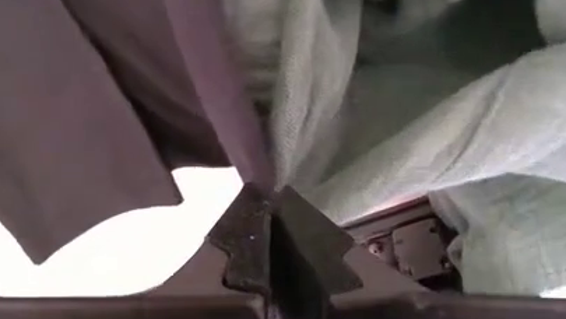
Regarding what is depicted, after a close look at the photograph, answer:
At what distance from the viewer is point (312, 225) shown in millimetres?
83

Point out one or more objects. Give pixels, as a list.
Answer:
- black garment (225, 146)

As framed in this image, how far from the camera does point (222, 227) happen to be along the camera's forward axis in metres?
0.079

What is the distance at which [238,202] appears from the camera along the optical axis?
9.2 centimetres

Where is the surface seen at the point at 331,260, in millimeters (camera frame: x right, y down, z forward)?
(7, 15, 70)

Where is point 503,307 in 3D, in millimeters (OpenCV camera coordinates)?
(17, 11, 39)

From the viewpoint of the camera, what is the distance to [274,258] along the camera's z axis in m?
0.090

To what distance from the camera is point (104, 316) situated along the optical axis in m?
0.033

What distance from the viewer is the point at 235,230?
78 mm

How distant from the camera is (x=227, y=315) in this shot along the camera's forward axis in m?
0.035

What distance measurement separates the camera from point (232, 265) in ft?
0.217
